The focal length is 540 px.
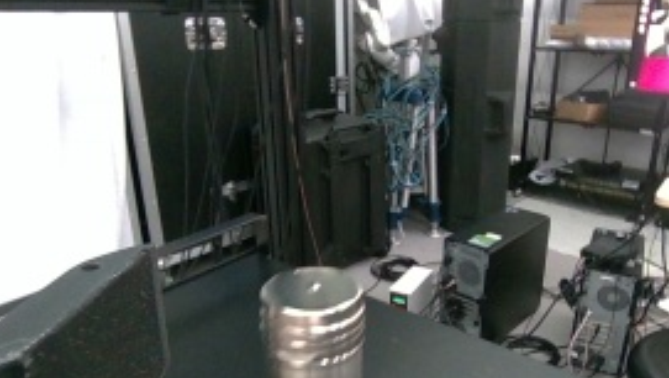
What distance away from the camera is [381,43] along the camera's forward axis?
257.3cm

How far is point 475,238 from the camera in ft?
5.309

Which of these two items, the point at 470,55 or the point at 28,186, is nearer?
the point at 28,186

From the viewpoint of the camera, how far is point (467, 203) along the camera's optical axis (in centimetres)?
241.5

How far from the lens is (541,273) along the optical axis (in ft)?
5.957

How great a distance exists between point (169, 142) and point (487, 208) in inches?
55.26

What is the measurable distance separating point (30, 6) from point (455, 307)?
1.321 metres

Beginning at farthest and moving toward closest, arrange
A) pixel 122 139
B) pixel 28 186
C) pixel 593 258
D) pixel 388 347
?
1. pixel 122 139
2. pixel 28 186
3. pixel 593 258
4. pixel 388 347

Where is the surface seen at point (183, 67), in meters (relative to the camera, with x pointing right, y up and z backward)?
(-0.520, 0.419, -1.954)

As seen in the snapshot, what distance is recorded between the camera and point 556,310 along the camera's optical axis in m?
1.879

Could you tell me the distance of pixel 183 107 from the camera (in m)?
1.979

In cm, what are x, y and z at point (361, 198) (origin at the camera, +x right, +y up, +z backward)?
(11.3, -4.1, -213.6)

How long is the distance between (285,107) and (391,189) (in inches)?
41.12

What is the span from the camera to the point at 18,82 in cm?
158.5

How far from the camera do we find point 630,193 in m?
2.536

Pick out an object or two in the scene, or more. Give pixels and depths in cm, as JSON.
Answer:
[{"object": "cylinder", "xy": [312, 369], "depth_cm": 20.3}]

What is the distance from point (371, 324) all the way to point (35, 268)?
1616 millimetres

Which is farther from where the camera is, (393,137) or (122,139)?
(393,137)
